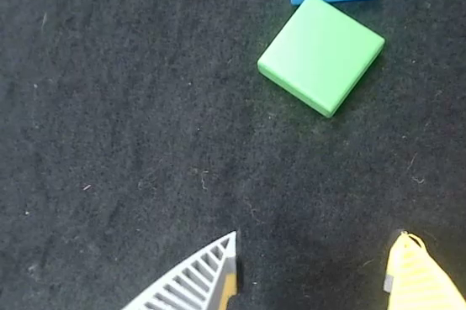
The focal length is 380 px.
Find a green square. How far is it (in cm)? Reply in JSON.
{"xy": [321, 53], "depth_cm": 14.7}
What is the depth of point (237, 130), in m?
0.15
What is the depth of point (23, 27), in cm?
17.3
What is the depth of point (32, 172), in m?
0.16
